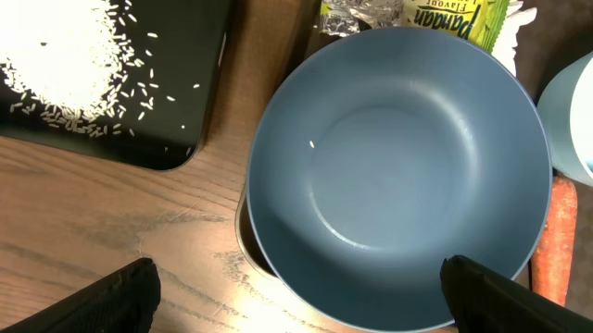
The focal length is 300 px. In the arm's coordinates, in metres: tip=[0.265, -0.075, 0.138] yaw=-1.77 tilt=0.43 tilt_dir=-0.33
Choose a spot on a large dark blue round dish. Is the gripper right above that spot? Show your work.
Large dark blue round dish: at (400, 174)
Where the gripper would land: (287, 205)
Gap right in the image ~ 0.091 m
Gap up in the image ~ 0.024 m
Image right, in the arm's axes = (cos(yaw), sin(yaw)) = (cos(-1.77), sin(-1.77)) = (-0.198, -0.980)
Image up, in the arm's axes = (-sin(yaw), cos(yaw)) = (0.980, -0.198)
Move = gap right * image right + gap up * image up = 0.091 * (-0.198, -0.980) + 0.024 * (0.980, -0.198) = (0.006, -0.094) m
New position = tip + move = (0.265, -0.075) + (0.006, -0.094) = (0.271, -0.169) m
Distance to move = sqrt(0.006**2 + (-0.094)**2) = 0.094 m
Lined up (within 0.02 m)? 0.094 >= 0.02, so no
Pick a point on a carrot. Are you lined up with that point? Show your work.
Carrot: at (552, 255)
Where the gripper would land: (287, 205)
Gap right in the image ~ 0.207 m
Gap up in the image ~ -0.038 m
Image right, in the arm's axes = (cos(yaw), sin(yaw)) = (cos(-1.77), sin(-1.77)) = (-0.198, -0.980)
Image up, in the arm's axes = (-sin(yaw), cos(yaw)) = (0.980, -0.198)
Move = gap right * image right + gap up * image up = 0.207 * (-0.198, -0.980) + (-0.038) * (0.980, -0.198) = (-0.078, -0.195) m
New position = tip + move = (0.265, -0.075) + (-0.078, -0.195) = (0.187, -0.270) m
Distance to move = sqrt((-0.078)**2 + (-0.195)**2) = 0.210 m
Lined up (within 0.02 m)? 0.210 >= 0.02, so no
